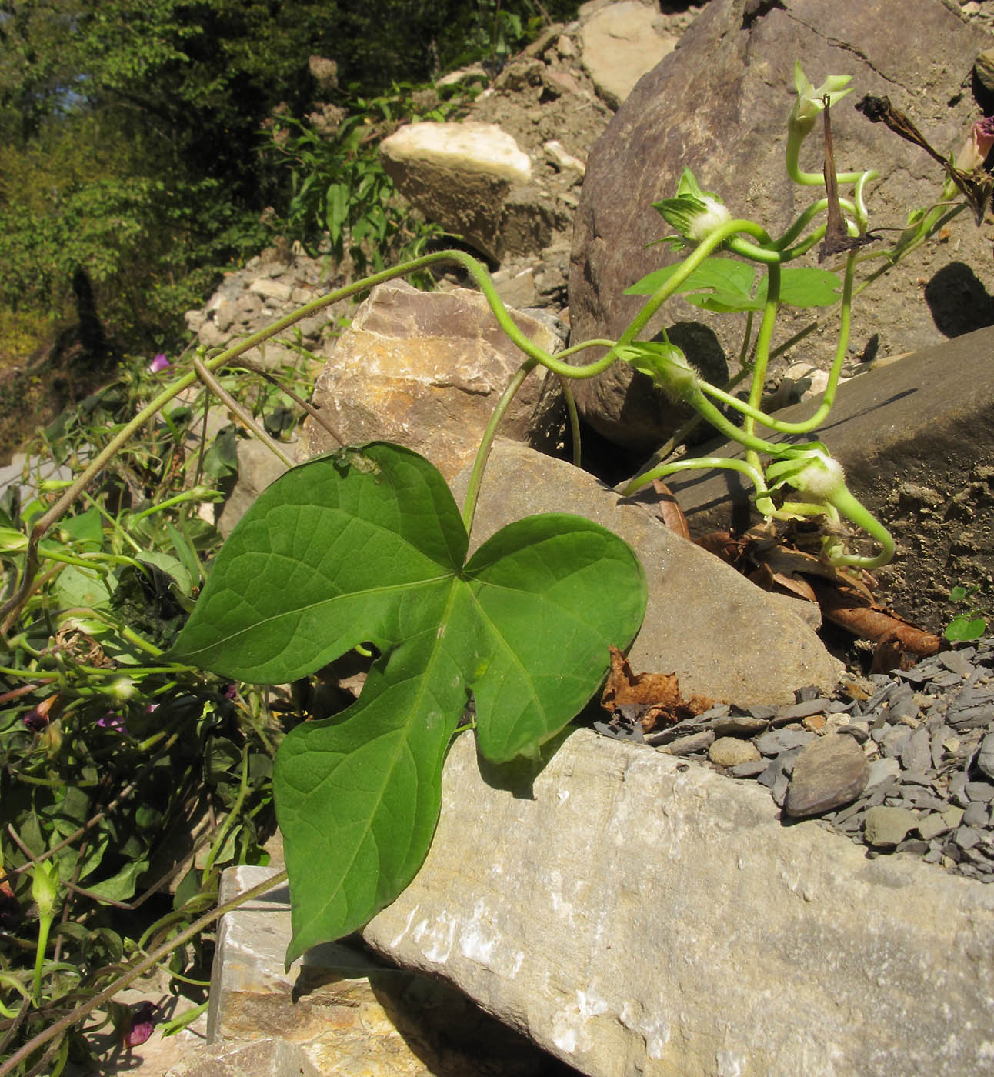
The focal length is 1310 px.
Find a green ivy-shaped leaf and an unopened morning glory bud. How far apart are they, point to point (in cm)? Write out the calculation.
Green ivy-shaped leaf: at (428, 658), depth ~ 32.6 cm
Unopened morning glory bud: at (694, 209), depth ~ 35.9 cm
Gap in the image plane ~ 14.0 cm
Depth gap = 35.9 - 32.6 = 3.3 cm
Total distance = sqrt(gap in the image plane**2 + depth gap**2) = sqrt(14.0**2 + 3.3**2) = 14.4 cm
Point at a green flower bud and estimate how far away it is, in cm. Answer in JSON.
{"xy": [662, 366], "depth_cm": 33.6}
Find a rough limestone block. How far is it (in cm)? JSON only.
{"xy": [682, 588], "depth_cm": 34.8}
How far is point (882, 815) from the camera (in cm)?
27.4
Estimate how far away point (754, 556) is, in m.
0.38
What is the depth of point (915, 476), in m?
0.35
